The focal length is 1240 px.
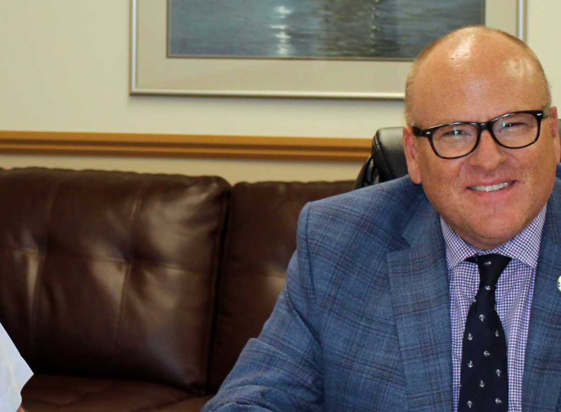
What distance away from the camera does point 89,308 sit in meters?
3.56

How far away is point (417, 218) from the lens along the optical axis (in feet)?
6.64

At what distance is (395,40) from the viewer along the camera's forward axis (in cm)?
406

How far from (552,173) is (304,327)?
1.44ft

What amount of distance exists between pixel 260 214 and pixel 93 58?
3.05ft

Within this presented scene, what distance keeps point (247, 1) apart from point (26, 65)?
79 cm

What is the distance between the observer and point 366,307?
1927mm

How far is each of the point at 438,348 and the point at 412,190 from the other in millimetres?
313

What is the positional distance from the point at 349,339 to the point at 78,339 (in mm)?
1782

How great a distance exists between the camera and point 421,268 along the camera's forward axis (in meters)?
1.94

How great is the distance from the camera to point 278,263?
11.8ft

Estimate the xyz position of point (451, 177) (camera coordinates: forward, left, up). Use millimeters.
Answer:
(1891, -252, 41)

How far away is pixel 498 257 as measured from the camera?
1.93 m

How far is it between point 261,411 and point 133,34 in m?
2.55

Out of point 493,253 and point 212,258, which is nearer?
point 493,253

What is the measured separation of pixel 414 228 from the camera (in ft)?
6.57

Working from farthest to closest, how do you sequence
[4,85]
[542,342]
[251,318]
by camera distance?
[4,85] → [251,318] → [542,342]

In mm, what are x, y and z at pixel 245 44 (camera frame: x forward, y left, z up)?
(4112, 118, 533)

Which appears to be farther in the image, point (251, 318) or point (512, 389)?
point (251, 318)

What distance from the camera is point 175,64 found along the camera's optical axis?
13.6 feet

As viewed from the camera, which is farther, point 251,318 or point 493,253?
point 251,318

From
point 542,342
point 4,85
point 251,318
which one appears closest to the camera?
point 542,342

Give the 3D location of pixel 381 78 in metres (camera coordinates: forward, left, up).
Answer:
(4.08, -0.32, 0.41)
